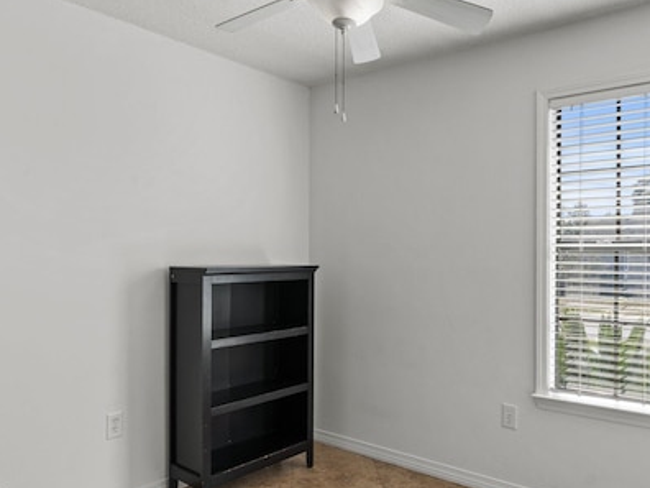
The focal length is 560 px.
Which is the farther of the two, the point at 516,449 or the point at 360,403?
the point at 360,403

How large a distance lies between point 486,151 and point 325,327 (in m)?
1.55

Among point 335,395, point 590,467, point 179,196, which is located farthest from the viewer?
point 335,395

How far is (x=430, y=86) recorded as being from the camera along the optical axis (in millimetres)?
3217

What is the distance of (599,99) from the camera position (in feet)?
8.54

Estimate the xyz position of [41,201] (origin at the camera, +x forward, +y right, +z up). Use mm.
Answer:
(2521, -1229, 184)

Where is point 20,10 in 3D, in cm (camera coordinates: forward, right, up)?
(246, -128, 98)

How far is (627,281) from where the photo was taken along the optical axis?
2.54 meters

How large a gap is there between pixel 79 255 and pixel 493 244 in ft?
6.69

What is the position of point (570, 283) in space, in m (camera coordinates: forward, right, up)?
(2.72, 1.21, -0.20)

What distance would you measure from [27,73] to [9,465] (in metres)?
1.66

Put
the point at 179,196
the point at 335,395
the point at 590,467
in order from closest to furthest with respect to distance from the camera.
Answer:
the point at 590,467 → the point at 179,196 → the point at 335,395

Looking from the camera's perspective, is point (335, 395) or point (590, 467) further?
point (335, 395)

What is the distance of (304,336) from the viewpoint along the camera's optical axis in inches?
132

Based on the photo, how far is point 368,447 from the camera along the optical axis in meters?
3.48

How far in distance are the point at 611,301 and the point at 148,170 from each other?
2.36 meters

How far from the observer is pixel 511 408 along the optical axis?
9.38 ft

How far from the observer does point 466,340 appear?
3.04 metres

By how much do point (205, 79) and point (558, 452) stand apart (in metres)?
2.70

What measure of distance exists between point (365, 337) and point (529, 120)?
1.60m

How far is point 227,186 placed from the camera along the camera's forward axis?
10.9 feet

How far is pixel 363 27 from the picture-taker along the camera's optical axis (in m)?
2.18

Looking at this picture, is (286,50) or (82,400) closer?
(82,400)
